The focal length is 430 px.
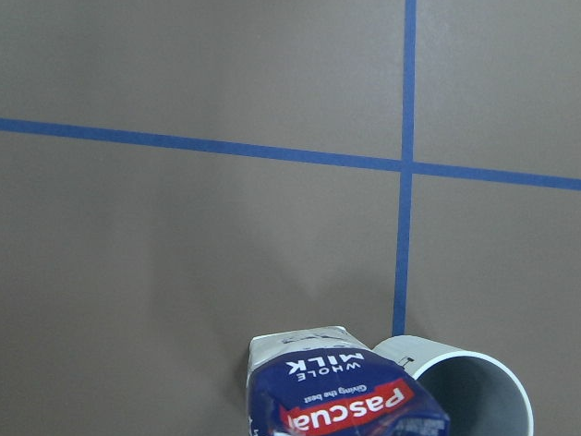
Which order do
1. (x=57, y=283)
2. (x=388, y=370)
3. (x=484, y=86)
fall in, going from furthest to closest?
(x=484, y=86)
(x=57, y=283)
(x=388, y=370)

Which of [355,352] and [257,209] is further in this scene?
[257,209]

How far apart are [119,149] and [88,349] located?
0.155 m

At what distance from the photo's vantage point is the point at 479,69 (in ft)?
1.236

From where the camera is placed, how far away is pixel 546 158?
14.65 inches

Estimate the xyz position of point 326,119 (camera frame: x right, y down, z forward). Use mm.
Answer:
(30, -82, 359)

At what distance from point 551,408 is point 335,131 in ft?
0.942

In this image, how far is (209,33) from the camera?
35.9cm

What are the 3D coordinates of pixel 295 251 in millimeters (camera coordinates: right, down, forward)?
(4, 27, 343)

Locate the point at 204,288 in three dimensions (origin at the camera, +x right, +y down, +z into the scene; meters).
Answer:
(-0.067, 0.055, 0.333)

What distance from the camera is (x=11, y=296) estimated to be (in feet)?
1.050

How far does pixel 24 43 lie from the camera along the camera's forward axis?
0.345 metres

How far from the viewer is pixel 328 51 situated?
0.366 metres

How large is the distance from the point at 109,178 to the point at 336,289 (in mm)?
199

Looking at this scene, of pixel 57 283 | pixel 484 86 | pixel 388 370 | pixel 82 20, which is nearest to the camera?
pixel 388 370

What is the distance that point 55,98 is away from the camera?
0.342m

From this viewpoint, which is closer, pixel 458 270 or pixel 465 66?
pixel 458 270

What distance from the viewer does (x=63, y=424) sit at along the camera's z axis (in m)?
0.312

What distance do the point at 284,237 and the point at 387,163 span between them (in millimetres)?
107

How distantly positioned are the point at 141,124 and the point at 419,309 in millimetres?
269

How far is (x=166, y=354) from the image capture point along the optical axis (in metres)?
0.324

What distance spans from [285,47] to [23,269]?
0.892ft
